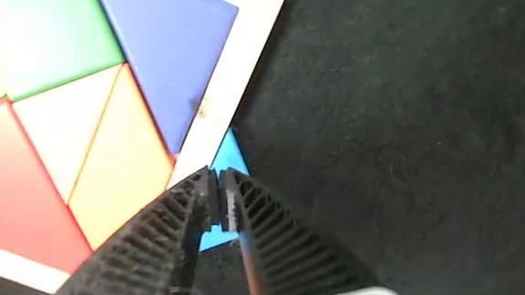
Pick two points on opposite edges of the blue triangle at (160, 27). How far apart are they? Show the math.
True size ≈ 3.2 cm
Edges: (121, 45), (221, 0)
Size in the image = √((221 − 121)² + (45 − 0)²) = 110 px
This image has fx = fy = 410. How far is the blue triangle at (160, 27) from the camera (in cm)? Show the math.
Depth = focal length × true size / size in the image = 410 × 3.2 / 110 = 11.9 cm
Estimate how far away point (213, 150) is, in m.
0.132
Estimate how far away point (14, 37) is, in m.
0.121
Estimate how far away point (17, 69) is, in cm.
12.3
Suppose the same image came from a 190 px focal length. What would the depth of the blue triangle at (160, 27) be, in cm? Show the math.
Depth = focal length × true size / size in the image = 190 × 3.2 / 110 = 5.5 cm
